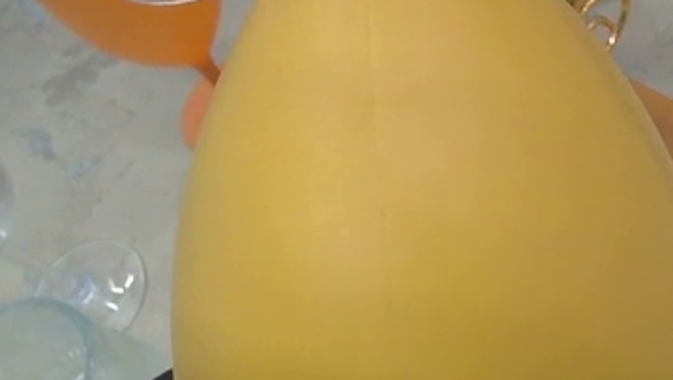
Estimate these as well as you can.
Operator: What's the depth of point (14,330) in this frame?
Robot: Maybe 342 millimetres.
Operator: Point (465,100) — depth?
Robot: It's 76 millimetres away.
Operator: What's the camera's distance to point (653,236)?
Robot: Roughly 81 millimetres.
Operator: Tell me how far it is between point (465,100) and point (655,184).
Robot: Roughly 25 millimetres.
Operator: Estimate depth: point (655,184).
Robot: Looks like 83 millimetres.
Operator: Depth estimate for point (555,96), please.
Robot: Its depth is about 78 millimetres.
Operator: Does the gap between the lens and point (261,12) exceed 200 millimetres?
Robot: No.
